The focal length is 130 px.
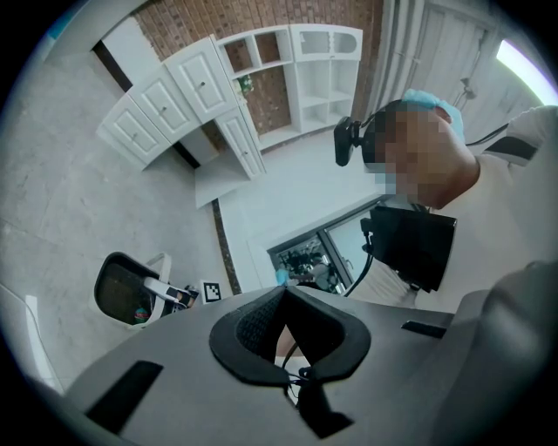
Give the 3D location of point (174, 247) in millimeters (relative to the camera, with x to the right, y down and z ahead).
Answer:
(-661, 160, 684)

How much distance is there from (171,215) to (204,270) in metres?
0.46

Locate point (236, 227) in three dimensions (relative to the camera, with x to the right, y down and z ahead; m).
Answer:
(-0.448, 0.056, 1.298)

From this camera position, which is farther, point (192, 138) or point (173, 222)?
point (192, 138)

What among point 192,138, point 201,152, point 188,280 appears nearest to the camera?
point 188,280

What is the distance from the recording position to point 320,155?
1455 millimetres

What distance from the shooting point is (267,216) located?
1.29 m

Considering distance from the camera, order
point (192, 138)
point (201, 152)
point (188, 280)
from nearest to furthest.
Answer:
point (188, 280) < point (192, 138) < point (201, 152)

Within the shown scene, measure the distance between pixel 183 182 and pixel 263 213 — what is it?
830mm

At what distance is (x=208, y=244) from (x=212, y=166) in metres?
0.82

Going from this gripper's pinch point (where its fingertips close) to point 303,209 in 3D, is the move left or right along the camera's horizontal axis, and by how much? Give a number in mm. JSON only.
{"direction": "right", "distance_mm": 216}

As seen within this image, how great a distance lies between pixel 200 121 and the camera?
0.53 meters

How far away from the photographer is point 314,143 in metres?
1.55

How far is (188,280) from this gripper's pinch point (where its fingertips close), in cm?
86.8

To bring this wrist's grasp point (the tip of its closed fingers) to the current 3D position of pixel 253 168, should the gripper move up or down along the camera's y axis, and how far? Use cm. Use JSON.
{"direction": "up", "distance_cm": 48.4}

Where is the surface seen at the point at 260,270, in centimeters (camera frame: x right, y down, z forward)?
(-18.0, 42.4, 110.6)

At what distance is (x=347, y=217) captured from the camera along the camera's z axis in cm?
142.2

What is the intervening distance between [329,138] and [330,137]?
2.04 inches

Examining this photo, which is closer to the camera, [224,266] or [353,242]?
[224,266]

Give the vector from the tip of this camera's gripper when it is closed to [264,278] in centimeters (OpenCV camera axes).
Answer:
(-15.0, 44.0, 98.7)

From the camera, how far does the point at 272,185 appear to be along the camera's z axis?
1.42 meters

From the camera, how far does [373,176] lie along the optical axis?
48.99 inches

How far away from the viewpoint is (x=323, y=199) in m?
1.26

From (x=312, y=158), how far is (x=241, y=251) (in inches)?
51.35

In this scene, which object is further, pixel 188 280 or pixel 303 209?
pixel 303 209

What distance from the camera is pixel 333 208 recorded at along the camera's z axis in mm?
1204

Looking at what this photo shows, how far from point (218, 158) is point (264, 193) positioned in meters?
0.65
